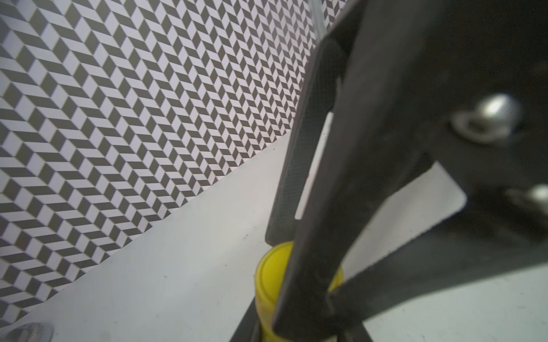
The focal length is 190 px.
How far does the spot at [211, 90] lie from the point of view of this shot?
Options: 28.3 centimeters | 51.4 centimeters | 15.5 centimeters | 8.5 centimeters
51.4 centimeters
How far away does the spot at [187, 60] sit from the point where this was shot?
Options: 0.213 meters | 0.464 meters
0.464 meters
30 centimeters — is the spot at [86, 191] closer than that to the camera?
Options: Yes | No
No
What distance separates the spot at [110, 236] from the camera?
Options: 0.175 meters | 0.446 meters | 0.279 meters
0.446 meters
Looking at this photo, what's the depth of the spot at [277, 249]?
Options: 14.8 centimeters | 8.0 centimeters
8.0 centimeters
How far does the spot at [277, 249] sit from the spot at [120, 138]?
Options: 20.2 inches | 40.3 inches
20.2 inches
